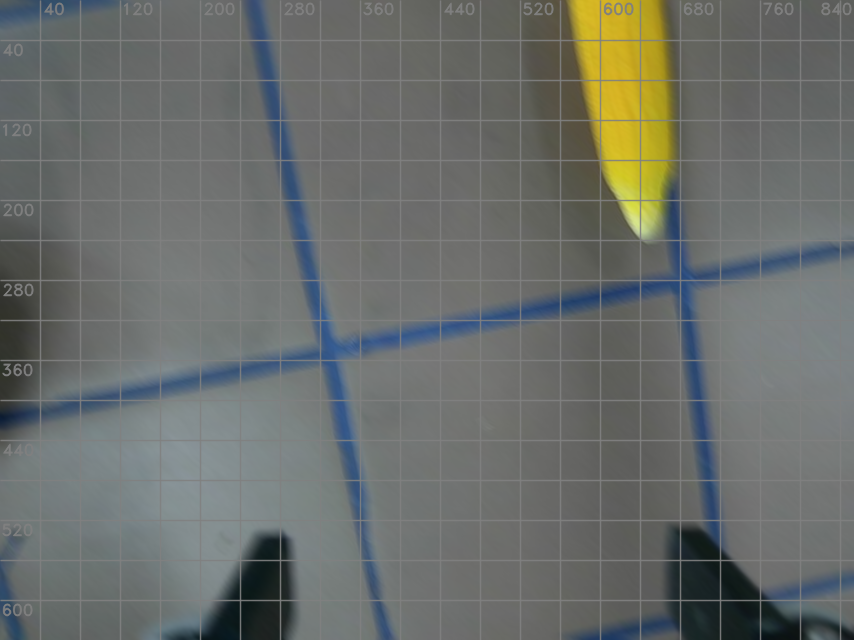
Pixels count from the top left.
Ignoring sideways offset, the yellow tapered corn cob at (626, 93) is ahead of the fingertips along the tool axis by 21.2 centimeters.
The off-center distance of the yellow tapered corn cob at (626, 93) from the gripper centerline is 9.8 centimeters to the right.
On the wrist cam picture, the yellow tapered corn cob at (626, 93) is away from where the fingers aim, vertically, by 16.7 centimeters up.
